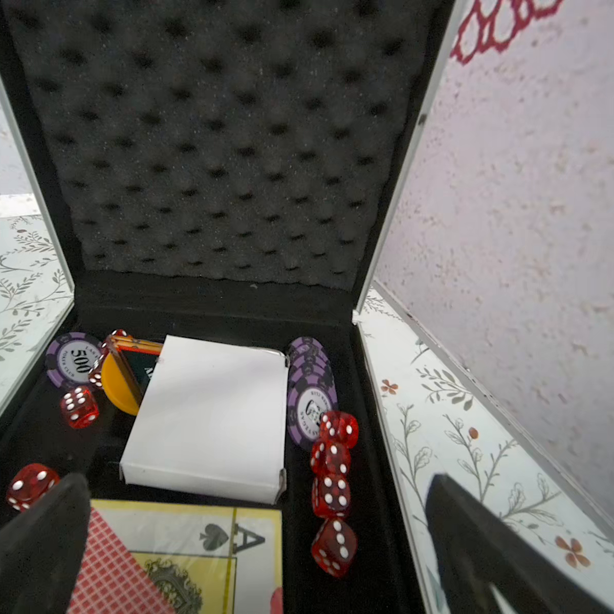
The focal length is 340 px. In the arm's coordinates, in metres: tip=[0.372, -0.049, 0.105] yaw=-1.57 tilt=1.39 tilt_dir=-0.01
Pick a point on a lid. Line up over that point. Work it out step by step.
Lid: at (217, 126)
Spot straight below the gripper: (254, 587)
Gap right in the picture ~ -0.026 m
Gap up in the picture ~ 0.155 m
Picture right, in the arm's axes = (cos(yaw), sin(yaw)) = (cos(-1.57), sin(-1.57)) = (0.001, -1.000)
Picture up, in the arm's axes = (-sin(yaw), cos(yaw)) = (1.000, 0.001)
Move = gap right * picture right + gap up * picture up = -0.026 * (0.001, -1.000) + 0.155 * (1.000, 0.001) = (0.155, 0.026) m
Target = tip + move = (0.372, -0.049) + (0.155, 0.026) = (0.527, -0.023) m
Distance to move = sqrt(0.155**2 + 0.026**2) = 0.157 m
Lined up already (within 0.02 m)? 0.157 >= 0.02, so no
